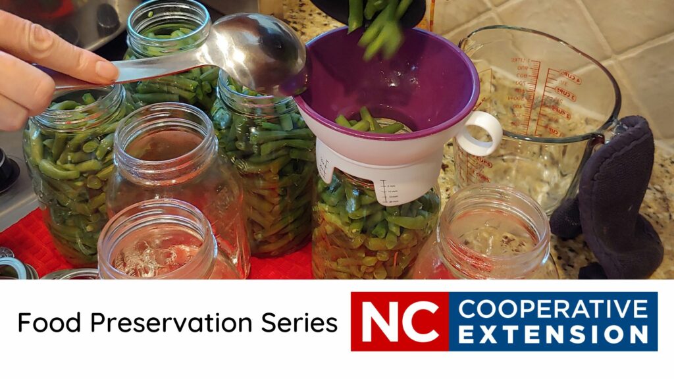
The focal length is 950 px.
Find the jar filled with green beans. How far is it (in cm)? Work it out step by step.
Location: (269, 164)
Endpoints: (223, 72), (293, 251)
Apparent size = sqrt((293 - 223)^2 + (251 - 72)^2) = 192 px
Real size ≈ 15.9 cm
Depth = focal length * real size / apparent size = 950 * 15.9 / 192 = 78.7 cm
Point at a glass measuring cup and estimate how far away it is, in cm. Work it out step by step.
Location: (536, 111)
Endpoints: (530, 29), (547, 214)
Apparent size = sqrt((547 - 530)^2 + (214 - 29)^2) = 186 px
Real size ≈ 17.4 cm
Depth = focal length * real size / apparent size = 950 * 17.4 / 186 = 88.9 cm
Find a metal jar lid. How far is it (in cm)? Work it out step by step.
Location: (73, 274)
Endpoints: (42, 277), (97, 272)
Apparent size = sqrt((97 - 42)^2 + (277 - 272)^2) = 55 px
Real size ≈ 4.6 cm
Depth = focal length * real size / apparent size = 950 * 4.6 / 55 = 79.5 cm
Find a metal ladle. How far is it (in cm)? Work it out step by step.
Location: (230, 52)
Endpoints: (47, 72), (305, 50)
Apparent size = sqrt((305 - 47)^2 + (72 - 50)^2) = 259 px
Real size ≈ 18.4 cm
Depth = focal length * real size / apparent size = 950 * 18.4 / 259 = 67.5 cm
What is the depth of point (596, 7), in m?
0.890
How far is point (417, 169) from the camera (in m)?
0.683
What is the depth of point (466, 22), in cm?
100.5
